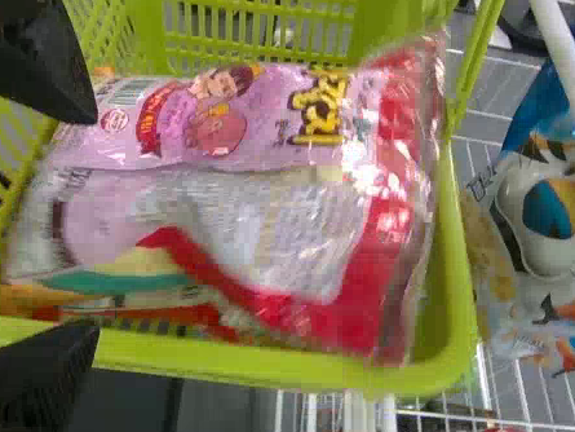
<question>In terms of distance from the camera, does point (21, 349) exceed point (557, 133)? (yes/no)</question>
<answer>No.</answer>
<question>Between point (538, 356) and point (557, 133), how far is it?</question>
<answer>~0.195 metres.</answer>
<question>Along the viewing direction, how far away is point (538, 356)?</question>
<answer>~0.448 metres.</answer>
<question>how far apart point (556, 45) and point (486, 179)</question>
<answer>~0.241 metres.</answer>
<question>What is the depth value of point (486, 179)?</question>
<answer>~0.476 metres.</answer>
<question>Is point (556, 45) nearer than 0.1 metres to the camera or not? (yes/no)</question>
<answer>No.</answer>
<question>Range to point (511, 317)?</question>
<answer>~0.422 metres.</answer>
